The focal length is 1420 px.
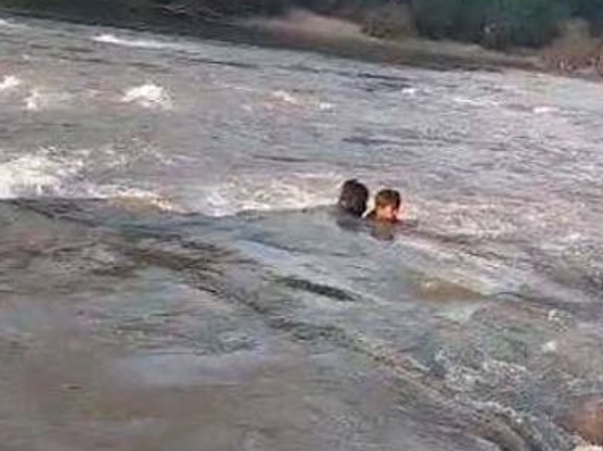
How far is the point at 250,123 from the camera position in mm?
22603

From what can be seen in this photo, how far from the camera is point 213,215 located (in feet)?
47.2

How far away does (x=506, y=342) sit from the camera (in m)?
10.4

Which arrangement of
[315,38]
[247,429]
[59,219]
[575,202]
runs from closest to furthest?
[247,429] → [59,219] → [575,202] → [315,38]

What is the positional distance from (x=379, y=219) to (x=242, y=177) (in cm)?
279

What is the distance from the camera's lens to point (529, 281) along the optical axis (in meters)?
12.9

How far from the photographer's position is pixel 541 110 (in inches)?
1354

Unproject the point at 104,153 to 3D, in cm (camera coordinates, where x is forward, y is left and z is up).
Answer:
(1737, 237, 87)

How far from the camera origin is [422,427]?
8.28m

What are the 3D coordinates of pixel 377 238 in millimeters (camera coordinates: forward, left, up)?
(14170, -760, -134)

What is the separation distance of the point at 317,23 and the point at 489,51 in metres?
8.66

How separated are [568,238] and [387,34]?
4196 cm

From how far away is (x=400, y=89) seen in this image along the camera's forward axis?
3406 cm

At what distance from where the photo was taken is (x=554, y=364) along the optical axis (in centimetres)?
1000

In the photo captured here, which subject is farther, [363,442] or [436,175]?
[436,175]

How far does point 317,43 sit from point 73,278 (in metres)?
38.3

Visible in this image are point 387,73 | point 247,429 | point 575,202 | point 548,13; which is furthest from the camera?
point 548,13

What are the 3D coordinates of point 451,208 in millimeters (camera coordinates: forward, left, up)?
(16934, -1783, 200)

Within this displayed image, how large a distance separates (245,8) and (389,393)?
45.7 meters

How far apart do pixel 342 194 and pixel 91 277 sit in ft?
16.2

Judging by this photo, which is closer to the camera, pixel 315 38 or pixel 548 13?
pixel 315 38

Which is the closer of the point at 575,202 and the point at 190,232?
the point at 190,232

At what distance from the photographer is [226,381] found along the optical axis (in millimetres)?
8671
